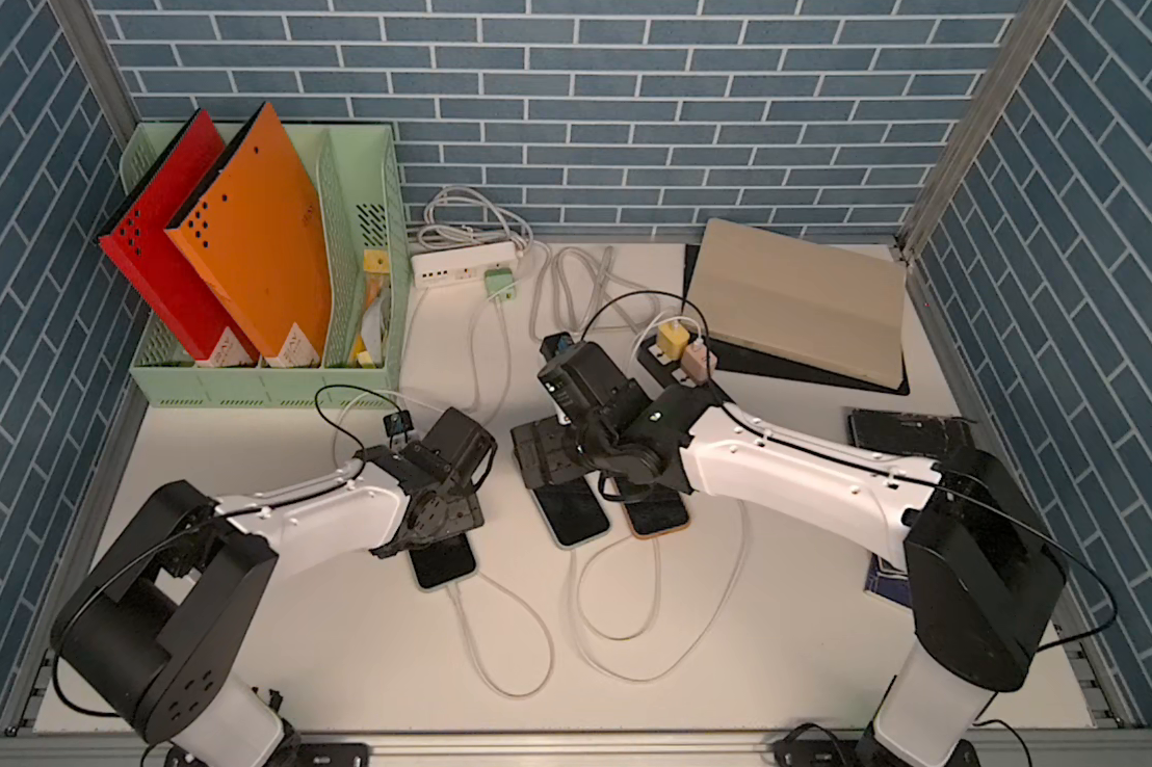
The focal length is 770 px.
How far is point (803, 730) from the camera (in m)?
0.756
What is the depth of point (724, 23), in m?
0.978
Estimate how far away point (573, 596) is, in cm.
88.0
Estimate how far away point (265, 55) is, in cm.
102.1
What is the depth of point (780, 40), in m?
1.004
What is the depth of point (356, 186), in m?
1.067
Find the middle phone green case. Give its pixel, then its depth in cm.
(570, 520), 90.4 cm
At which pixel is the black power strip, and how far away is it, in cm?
(670, 370), 104.4 cm
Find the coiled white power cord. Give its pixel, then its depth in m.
(597, 291), 1.143 m
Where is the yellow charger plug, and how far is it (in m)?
(673, 338), 1.024 m
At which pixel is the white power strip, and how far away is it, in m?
(466, 270), 1.157 m
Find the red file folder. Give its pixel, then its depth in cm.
(137, 241), 84.4 cm
